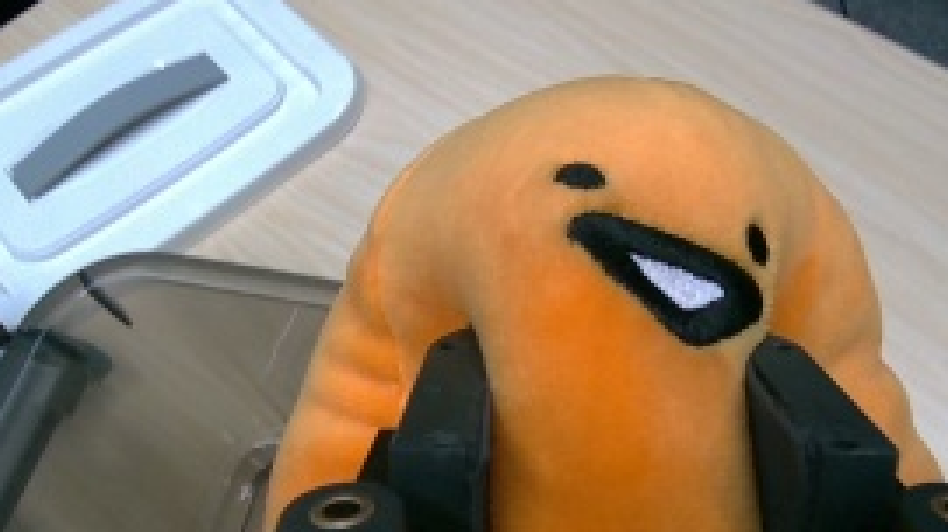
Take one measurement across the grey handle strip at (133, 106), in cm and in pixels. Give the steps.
Physical span ≈ 12.3 cm
Edges: (16, 180), (209, 59)
Span in pixels = √((209 - 16)² + (180 - 59)²) = 228 px
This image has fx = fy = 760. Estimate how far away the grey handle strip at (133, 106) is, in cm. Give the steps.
Distance = focal length × physical span / span in pixels = 760 × 12.3 / 228 = 41.0 cm
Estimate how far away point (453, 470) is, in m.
0.07
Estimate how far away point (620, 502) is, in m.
0.08
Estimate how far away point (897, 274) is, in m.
0.39
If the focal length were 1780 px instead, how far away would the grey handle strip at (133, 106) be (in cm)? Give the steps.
Distance = focal length × physical span / span in pixels = 1780 × 12.3 / 228 = 96.0 cm
